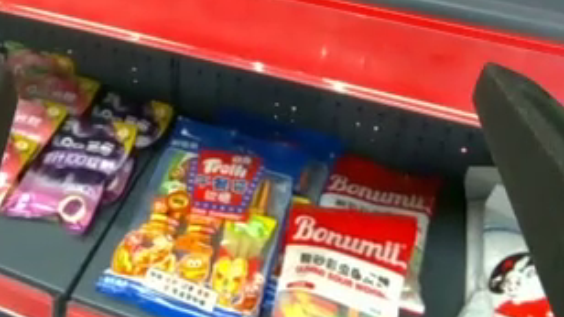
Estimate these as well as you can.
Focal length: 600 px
- Estimate how far from the lens pixel (19, 306) is. Report lengths in millimetres. Reply in plain English.
- The distance from the camera to pixel (19, 306) is 617 mm.
- Estimate how far from the lens the candy packs seen at (216, 233) is. Report lengths in millimetres. Reply in plain English.
- The distance from the camera to the candy packs seen at (216, 233) is 620 mm.
- Estimate how far from the lens pixel (33, 28) is. Report lengths in millimetres. Reply in plain English.
- The distance from the camera to pixel (33, 28) is 761 mm.
- Estimate how far from the lens pixel (409, 253) is. Report lengths in millimetres. Reply in plain English.
- The distance from the camera to pixel (409, 253) is 625 mm.
- Estimate how far from the lens pixel (304, 158) is. Report lengths in millimetres. Reply in plain English.
- The distance from the camera to pixel (304, 158) is 719 mm.
- Estimate how far from the lens pixel (218, 303) is. Report lengths in millimetres. Reply in plain English.
- The distance from the camera to pixel (218, 303) is 574 mm.
- Find the distance between pixel (466, 268) and the camera. Report lengths in millimetres. Reply in plain English.
- The camera sees pixel (466, 268) at a depth of 671 mm.
